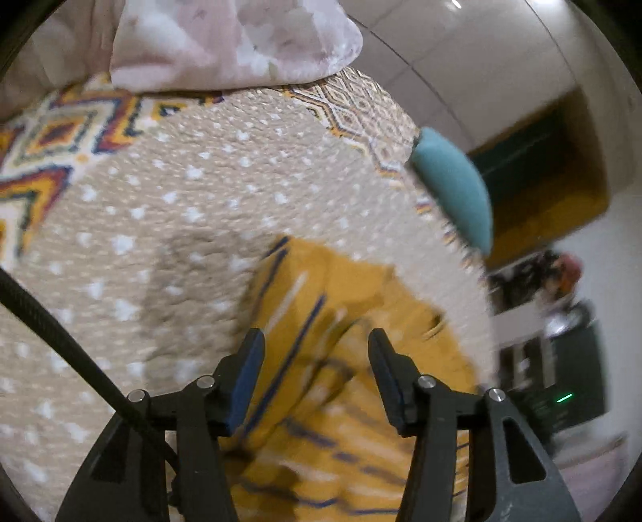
**dist the beige bedspread at x=192, y=200 to the teal pillow at x=453, y=185, in centimeters? Reply in plain English.**
A straight line from the beige bedspread at x=192, y=200 to the teal pillow at x=453, y=185 would be 66.5 cm long.

**How far does the spot at x=526, y=220 lie from the point of view of this shot, in centimeters? Reply in plain English.**
Seen from the camera, the spot at x=526, y=220 lies at a depth of 198.0 cm.

**How far into the scene is the teal pillow at x=453, y=185, counting from the camera, in centimeters? Reply in plain English.**
Measured from the camera, the teal pillow at x=453, y=185 is 59.3 cm away.

**What's the distance from my viewpoint to the spot at x=133, y=139, in centimeters? Reply in plain English.**
The z-distance from the camera to the spot at x=133, y=139 is 15.8 cm.

**The spot at x=331, y=215 farther than the beige bedspread at x=192, y=200 by, in centimeters? Reply in plain English.**
The distance from the camera to the spot at x=331, y=215 exceeds that to the beige bedspread at x=192, y=200 by 11.4 cm.

**Camera distance of the spot at x=301, y=142, in centimeters? Reply in plain English.**
The spot at x=301, y=142 is at a depth of 31.9 cm.

**From where the camera stands, is the spot at x=441, y=141 or the spot at x=137, y=202 closer? Reply in plain English.**
Between the spot at x=441, y=141 and the spot at x=137, y=202, the one closer to the camera is the spot at x=137, y=202.

